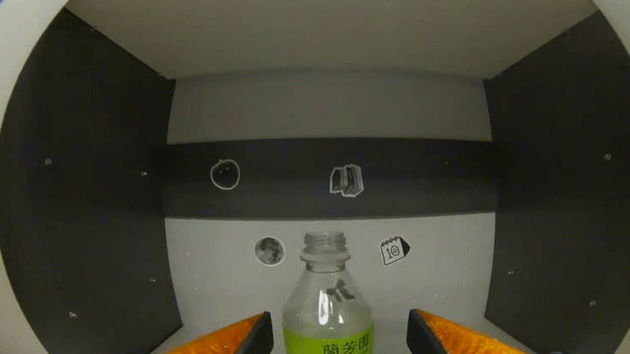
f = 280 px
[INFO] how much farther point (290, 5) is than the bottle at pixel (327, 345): 89 mm
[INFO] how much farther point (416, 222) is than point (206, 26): 105 mm
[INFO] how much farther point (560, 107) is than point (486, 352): 122 mm
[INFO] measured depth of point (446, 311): 330 mm
